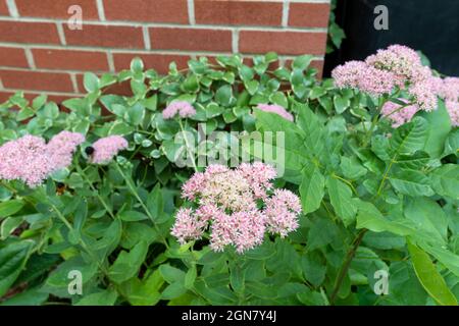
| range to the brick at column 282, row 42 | 134.9 centimeters |
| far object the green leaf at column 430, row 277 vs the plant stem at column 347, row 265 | the plant stem |
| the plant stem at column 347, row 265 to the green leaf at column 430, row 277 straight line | 19.2 centimeters |
